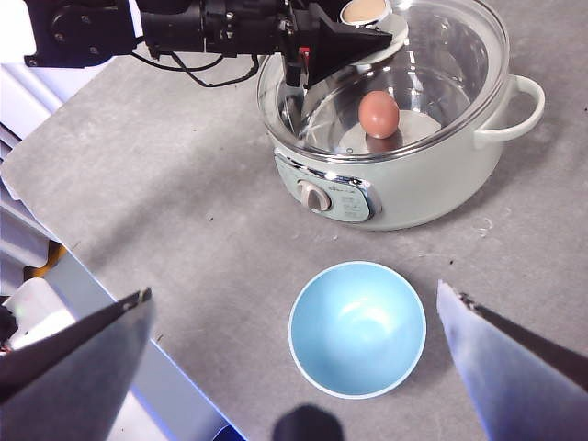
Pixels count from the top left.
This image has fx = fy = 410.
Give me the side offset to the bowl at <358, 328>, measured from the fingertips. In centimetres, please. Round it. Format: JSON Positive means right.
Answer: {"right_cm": 6}
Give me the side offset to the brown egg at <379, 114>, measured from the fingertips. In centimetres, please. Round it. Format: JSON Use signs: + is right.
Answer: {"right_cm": 8}
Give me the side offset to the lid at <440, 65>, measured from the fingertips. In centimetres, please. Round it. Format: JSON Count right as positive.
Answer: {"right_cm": 15}
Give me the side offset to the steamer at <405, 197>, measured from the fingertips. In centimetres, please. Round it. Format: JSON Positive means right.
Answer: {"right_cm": 10}
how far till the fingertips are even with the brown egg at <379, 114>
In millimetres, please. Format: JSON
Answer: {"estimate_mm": 329}
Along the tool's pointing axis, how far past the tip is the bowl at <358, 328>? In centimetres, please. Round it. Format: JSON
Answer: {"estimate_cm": 22}
